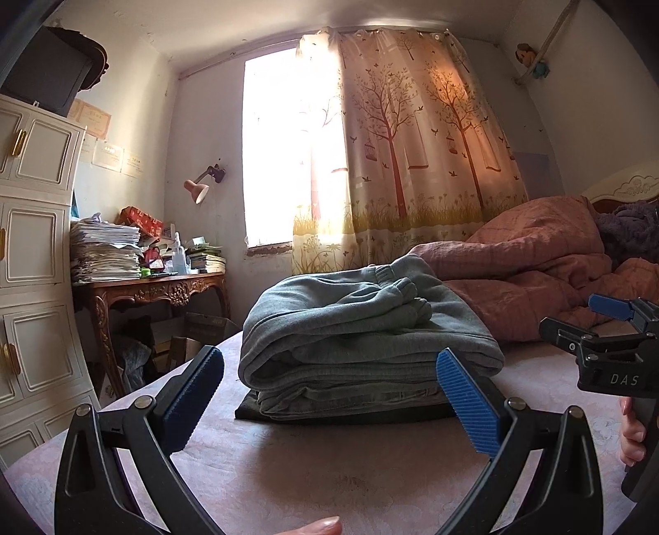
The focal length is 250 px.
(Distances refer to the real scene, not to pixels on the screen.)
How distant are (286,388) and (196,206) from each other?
62.21 inches

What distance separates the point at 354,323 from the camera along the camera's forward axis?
0.842 feet

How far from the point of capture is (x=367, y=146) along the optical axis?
1.30 m

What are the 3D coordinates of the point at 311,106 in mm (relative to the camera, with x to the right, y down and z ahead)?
(-102, -1013, 1277)

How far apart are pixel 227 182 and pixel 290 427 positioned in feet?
5.00

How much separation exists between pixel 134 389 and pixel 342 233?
4.268ft

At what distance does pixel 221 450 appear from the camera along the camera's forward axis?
0.21m

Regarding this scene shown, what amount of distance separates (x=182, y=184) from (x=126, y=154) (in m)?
0.49

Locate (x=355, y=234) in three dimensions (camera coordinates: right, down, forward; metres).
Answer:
(0.141, -0.209, 1.308)

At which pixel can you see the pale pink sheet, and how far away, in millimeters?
(309,473), 177 millimeters

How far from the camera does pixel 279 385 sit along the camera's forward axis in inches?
9.94

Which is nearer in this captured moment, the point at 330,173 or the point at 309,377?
the point at 309,377

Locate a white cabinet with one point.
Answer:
(33,254)

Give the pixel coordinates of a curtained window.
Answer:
(371,156)

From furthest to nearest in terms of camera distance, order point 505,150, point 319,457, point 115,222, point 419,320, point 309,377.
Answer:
point 505,150 > point 115,222 > point 419,320 > point 309,377 > point 319,457

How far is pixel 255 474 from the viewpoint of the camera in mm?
173

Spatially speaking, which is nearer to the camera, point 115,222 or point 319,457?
point 319,457

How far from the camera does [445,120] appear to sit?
116.4cm

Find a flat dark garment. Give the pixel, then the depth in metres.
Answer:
(357, 417), 0.260 metres

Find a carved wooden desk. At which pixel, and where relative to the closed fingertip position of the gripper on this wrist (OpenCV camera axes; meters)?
(157, 287), offset (-0.685, 0.018, 0.713)

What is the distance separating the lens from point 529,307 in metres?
0.35

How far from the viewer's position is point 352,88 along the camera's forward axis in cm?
130.0
